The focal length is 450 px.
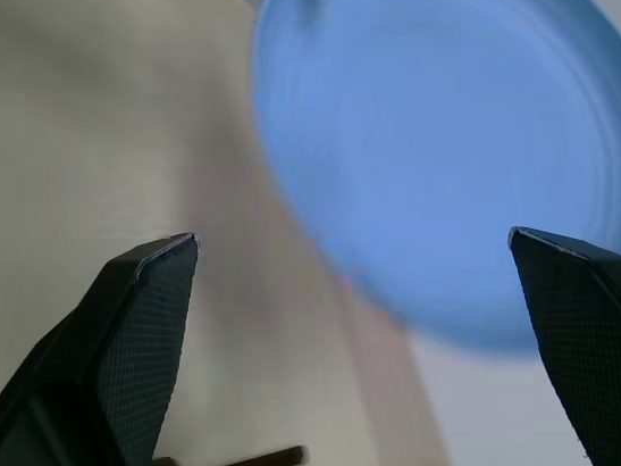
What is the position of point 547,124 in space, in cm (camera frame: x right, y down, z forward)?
(11.4, -5.2, 21.3)

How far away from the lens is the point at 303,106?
0.178 meters

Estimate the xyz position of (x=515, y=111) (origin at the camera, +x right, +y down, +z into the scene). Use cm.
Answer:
(9.8, -5.7, 21.0)

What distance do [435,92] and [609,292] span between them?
15.0 centimetres

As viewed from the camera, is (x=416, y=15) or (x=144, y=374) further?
(x=416, y=15)

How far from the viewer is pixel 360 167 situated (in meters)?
0.179

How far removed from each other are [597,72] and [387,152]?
0.411 ft

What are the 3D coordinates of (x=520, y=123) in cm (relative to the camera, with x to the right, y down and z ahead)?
(9.9, -5.2, 20.9)

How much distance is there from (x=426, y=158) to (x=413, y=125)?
0.051 feet

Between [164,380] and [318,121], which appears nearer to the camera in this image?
[164,380]

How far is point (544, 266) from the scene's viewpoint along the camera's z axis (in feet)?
0.291

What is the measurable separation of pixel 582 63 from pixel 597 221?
0.081m

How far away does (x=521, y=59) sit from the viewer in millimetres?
216

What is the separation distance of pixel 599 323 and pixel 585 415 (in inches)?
0.68

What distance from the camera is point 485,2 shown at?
213mm

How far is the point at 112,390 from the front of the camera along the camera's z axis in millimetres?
63

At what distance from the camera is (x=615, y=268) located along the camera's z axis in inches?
2.86

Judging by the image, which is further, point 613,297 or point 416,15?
point 416,15

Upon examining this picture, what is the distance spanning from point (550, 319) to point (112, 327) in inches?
3.10

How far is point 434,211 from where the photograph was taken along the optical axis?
18.4 cm

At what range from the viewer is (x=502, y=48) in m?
0.214
